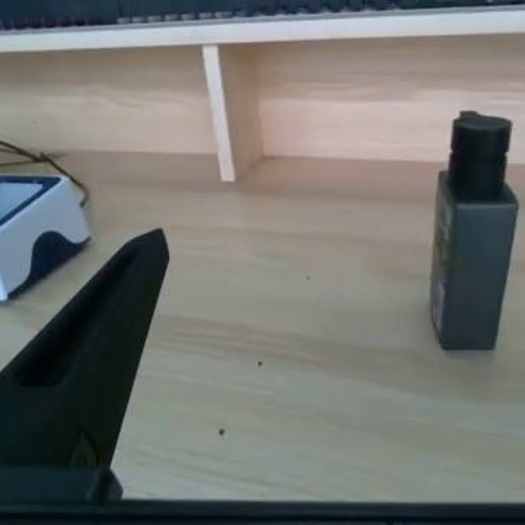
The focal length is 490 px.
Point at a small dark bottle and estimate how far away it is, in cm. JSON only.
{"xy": [476, 201], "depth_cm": 25.7}
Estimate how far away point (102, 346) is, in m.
0.09
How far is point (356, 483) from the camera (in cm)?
23.1
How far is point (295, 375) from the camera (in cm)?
29.5
